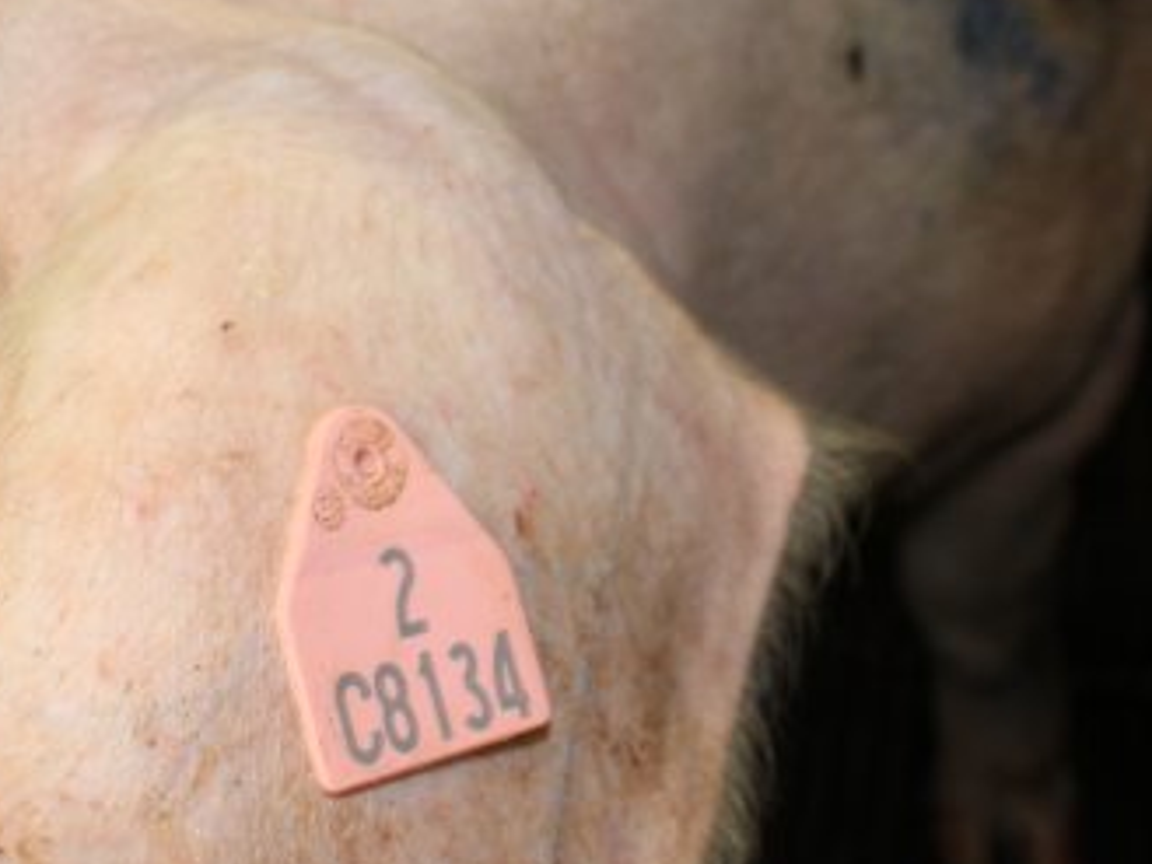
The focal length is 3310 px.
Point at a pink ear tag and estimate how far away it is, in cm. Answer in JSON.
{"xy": [397, 613], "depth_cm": 65.2}
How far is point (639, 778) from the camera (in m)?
0.698
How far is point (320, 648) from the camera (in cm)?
64.4
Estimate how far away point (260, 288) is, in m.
0.672
